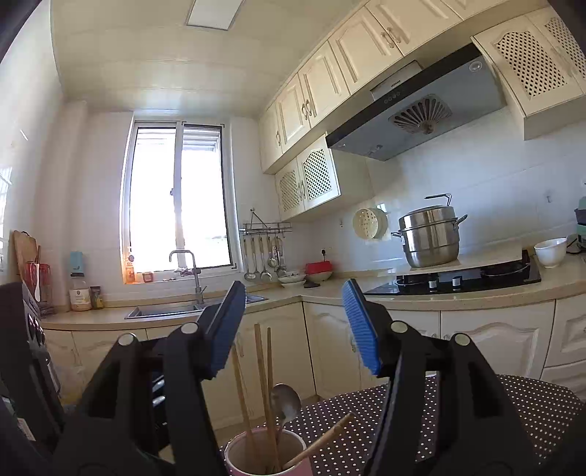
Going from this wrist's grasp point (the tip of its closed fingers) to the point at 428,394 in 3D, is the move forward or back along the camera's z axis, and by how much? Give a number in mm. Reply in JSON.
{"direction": "forward", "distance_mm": 149}

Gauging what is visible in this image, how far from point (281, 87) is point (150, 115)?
4.044 feet

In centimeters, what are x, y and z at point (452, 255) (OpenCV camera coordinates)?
(69.6, 12.2, 81.3)

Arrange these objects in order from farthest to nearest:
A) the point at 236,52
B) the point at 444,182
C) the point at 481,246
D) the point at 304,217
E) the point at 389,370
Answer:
1. the point at 304,217
2. the point at 236,52
3. the point at 444,182
4. the point at 481,246
5. the point at 389,370

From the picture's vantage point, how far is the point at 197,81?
1424mm

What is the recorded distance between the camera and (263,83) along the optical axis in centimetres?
162.4

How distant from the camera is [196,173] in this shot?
5.859ft

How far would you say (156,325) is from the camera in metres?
0.82

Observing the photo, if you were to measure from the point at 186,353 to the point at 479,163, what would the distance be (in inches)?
53.23

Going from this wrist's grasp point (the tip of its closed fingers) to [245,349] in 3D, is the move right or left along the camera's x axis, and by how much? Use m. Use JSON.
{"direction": "left", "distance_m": 0.245}

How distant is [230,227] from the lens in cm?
176.5

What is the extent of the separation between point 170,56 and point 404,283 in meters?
2.00

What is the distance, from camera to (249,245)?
1737 mm

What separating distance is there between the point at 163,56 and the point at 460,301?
6.833ft

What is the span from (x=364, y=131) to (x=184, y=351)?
3.736ft

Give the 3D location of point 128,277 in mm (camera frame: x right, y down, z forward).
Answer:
(-1167, 354, 1253)

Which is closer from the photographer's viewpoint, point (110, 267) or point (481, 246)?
point (481, 246)

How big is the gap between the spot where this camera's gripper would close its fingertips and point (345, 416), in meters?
0.34

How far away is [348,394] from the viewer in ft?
1.18

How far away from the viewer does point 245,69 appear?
141.8 cm

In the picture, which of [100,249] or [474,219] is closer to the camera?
[474,219]

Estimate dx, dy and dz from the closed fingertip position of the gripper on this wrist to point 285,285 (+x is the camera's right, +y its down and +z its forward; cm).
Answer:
(-6.6, 39.1, 149.8)

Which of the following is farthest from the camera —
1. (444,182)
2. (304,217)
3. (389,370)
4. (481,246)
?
(304,217)

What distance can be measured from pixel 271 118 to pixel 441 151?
4.684ft

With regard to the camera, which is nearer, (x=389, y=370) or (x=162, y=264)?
(x=389, y=370)

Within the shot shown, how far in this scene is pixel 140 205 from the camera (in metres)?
1.46

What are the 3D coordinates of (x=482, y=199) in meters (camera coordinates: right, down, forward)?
(0.984, -0.146, 0.872)
